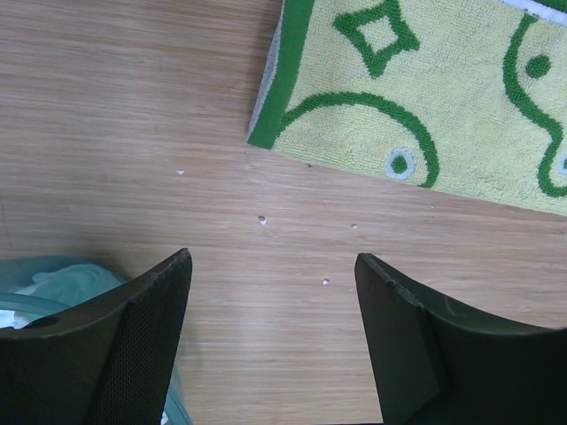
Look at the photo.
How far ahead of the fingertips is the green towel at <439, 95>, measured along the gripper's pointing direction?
9.9 cm.

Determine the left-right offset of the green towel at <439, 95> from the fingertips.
Right: 9.4 cm.

